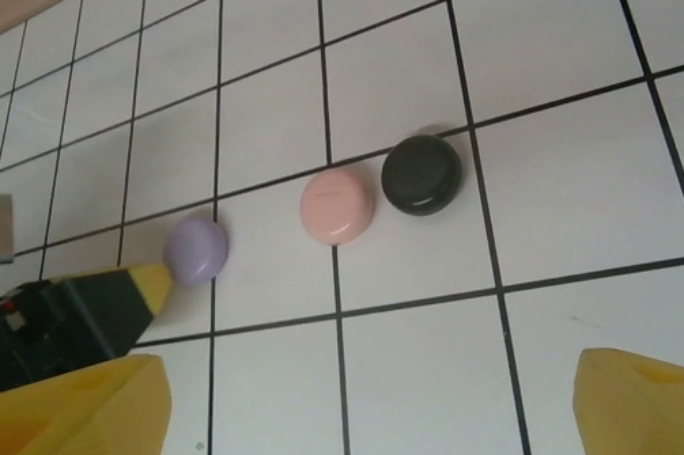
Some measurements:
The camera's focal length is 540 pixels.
how far sideways is the pale pink round disc at (336, 207) from the tool tip
Give it in centimetres. Format: JSON Use signs: + is right.
=> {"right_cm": -1.6}
How far to the side of the end effector does the black disc at (420, 177) lie (centimetres)? Format: JSON Positive means right.
=> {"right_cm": 3.3}
How far forward, along the gripper's axis, is the pale pink round disc at (336, 207) from the tips of the jaws (centimetres)? Format: JSON
=> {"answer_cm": 22.2}
